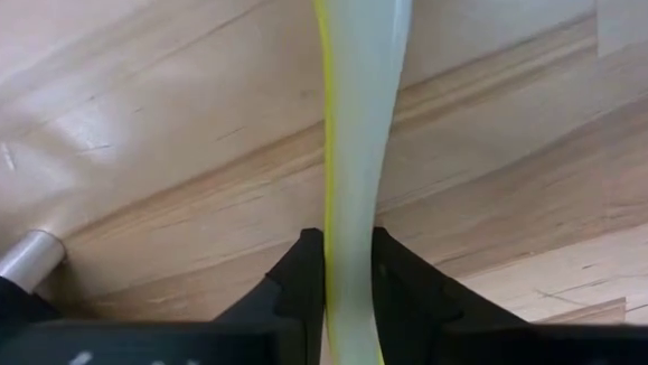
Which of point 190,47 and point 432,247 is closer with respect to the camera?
point 190,47

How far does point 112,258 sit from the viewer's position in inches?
3.80

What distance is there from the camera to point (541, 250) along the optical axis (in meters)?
0.094

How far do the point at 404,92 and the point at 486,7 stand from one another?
21 millimetres

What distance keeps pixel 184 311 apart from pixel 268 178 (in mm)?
56

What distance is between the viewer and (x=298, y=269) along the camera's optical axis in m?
0.077

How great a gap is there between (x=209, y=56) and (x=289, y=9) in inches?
0.69

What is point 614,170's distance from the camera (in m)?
0.083

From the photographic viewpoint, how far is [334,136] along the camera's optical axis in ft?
0.264

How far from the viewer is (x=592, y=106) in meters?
0.075

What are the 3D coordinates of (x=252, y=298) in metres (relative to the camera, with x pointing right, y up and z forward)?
(-0.013, -0.021, 0.065)

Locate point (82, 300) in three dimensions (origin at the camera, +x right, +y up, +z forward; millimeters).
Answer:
(-73, -35, 106)

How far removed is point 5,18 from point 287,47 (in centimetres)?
5.1

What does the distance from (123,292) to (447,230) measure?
9.3 cm

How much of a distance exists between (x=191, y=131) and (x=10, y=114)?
37 millimetres

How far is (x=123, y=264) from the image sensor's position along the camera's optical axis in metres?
0.098

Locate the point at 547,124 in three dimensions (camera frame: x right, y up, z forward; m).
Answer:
(0.047, 0.012, 0.077)

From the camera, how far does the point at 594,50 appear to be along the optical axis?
0.070 m

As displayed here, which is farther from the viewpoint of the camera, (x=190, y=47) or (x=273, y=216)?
(x=273, y=216)

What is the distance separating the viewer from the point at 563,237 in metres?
0.092

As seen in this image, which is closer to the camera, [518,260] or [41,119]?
[41,119]
